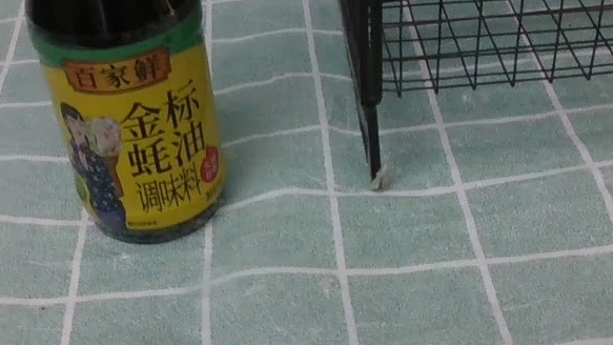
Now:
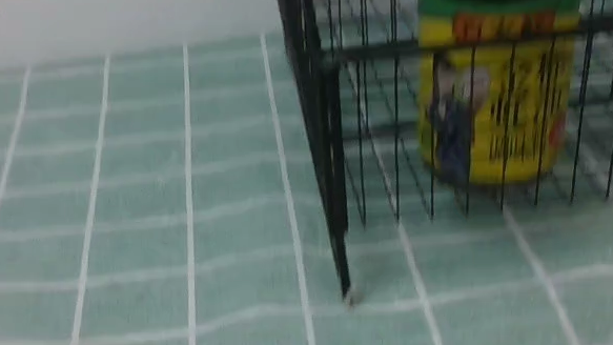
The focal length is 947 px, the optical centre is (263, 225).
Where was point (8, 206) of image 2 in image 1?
[16, 74]
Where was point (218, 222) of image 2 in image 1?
[240, 98]
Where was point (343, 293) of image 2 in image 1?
[372, 177]
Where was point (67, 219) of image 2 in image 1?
hidden
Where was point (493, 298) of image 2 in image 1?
[534, 185]
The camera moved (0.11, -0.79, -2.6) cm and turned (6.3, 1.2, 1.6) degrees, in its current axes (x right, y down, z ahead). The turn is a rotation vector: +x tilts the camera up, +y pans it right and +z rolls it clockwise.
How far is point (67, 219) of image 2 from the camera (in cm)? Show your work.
Match in image 1: hidden, so can't triangulate
Depth ≈ 44.7 cm
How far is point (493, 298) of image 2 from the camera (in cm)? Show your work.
Match in image 1: (534, 185)
Lens distortion: small
Without the rotation = (534, 185) rotated by (-6.3, -1.2, -1.6) degrees = (513, 282)
Parallax in x = 513 - 493 = 20 px
Pixels from centre = 513 - 263 = 250 px
Depth = (focal length * move right - pixels from centre * move ahead) / parallax = (947 * 0.11 - 250 * (-2.6)) / 20 = (104.17 - (-650)) / 20 = 754.17 / 20 = 37.7 cm
